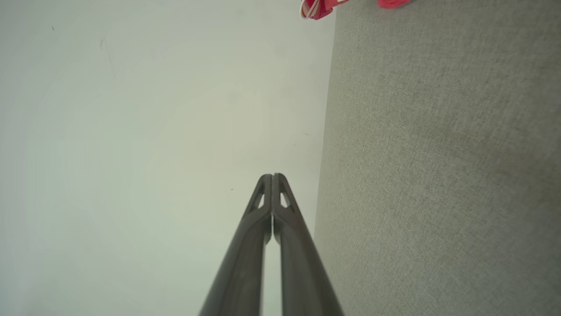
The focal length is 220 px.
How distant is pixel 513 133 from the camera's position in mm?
114

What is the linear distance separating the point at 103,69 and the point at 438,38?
2.139ft

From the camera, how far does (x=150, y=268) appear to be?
71.9cm

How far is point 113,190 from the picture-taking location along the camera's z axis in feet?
2.00

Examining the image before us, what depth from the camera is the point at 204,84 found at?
0.56m

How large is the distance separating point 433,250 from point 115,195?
749 mm

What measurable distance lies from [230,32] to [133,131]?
1.178ft

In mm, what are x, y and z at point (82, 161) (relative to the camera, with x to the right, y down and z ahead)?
(-536, -34, 564)

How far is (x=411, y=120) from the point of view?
0.631 ft

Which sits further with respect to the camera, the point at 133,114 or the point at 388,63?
the point at 133,114

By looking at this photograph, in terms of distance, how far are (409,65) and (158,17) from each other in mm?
551

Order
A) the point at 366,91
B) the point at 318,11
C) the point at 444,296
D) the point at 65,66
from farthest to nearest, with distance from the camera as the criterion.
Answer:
the point at 65,66 > the point at 366,91 > the point at 318,11 > the point at 444,296

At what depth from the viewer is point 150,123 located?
1.882ft

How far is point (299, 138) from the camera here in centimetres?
64.3

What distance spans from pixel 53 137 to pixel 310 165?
0.70m

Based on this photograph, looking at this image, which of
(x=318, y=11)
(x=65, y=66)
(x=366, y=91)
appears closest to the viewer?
(x=318, y=11)

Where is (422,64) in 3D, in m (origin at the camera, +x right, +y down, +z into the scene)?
(0.118, -0.092, 0.177)

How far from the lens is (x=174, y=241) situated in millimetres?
696

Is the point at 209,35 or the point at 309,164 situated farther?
the point at 309,164

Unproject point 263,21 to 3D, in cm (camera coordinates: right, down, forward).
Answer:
(-4.4, -36.9, 51.5)

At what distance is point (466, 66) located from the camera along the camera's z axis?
139mm

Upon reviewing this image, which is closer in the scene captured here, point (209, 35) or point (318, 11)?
point (318, 11)

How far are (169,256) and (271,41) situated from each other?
2.377 ft
